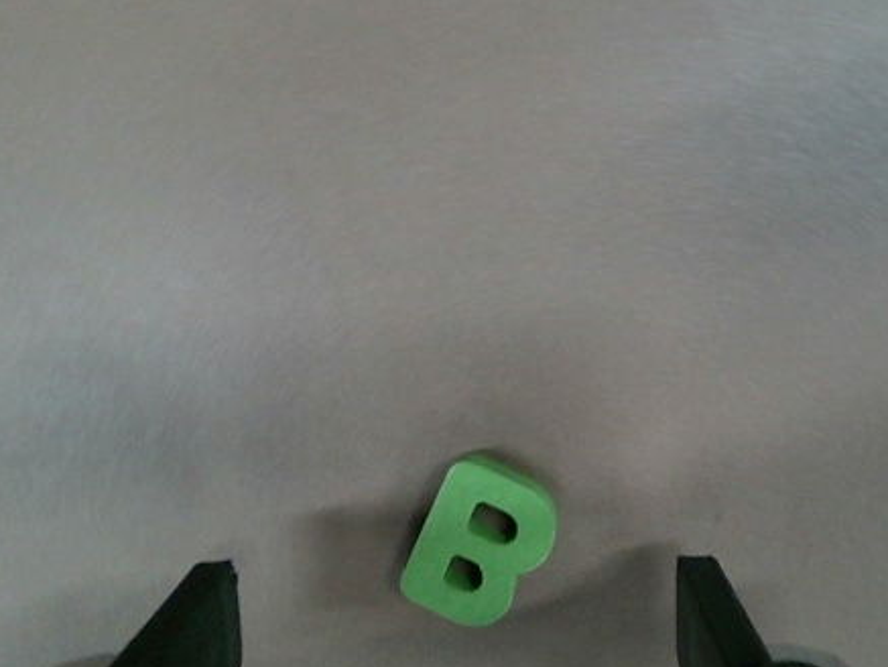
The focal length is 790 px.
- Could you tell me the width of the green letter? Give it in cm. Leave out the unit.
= 2.3
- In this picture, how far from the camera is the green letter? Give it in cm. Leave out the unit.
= 16.0
